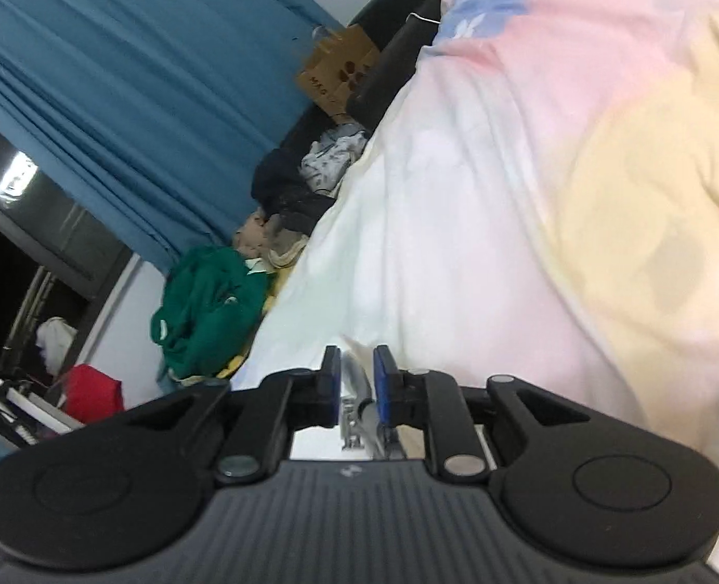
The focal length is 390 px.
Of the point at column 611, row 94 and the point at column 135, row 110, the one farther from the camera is the point at column 135, row 110.
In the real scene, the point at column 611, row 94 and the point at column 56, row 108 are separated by 168.0 cm, point to point.
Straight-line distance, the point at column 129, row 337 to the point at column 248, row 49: 127.7 cm.
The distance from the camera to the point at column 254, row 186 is 117.3 cm.
